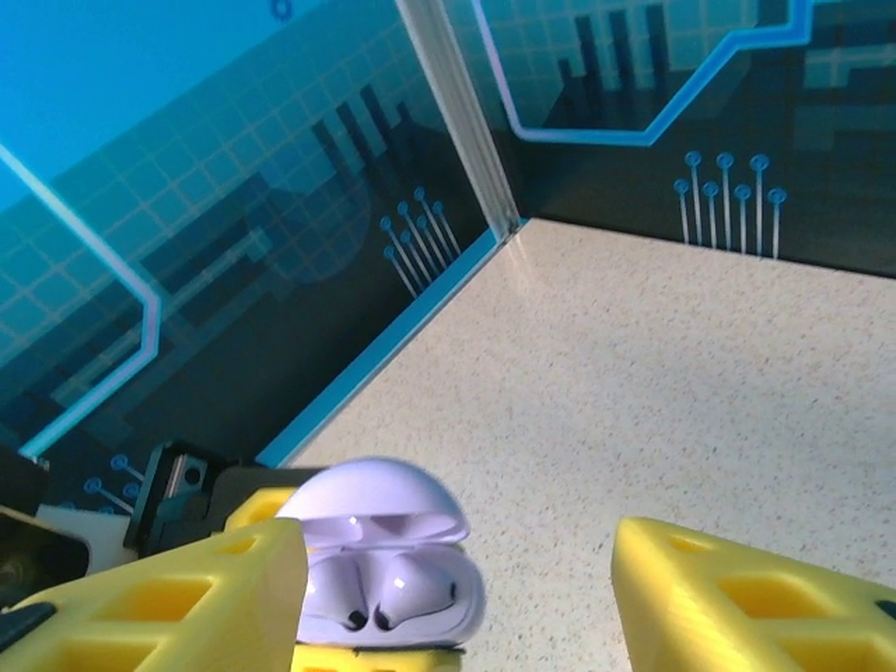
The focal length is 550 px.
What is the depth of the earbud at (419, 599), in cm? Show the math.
Real size ≈ 1.5 cm
Edge pixels: (382, 588), (447, 607)
Size in pixels = √((447 - 382)² + (607 - 588)²) = 68 px
Distance from the camera = focal length · real size / size in pixels = 550 · 1.5 / 68 = 12.1 cm
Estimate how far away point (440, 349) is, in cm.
76.4
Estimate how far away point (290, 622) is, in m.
0.09
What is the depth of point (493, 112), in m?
0.80
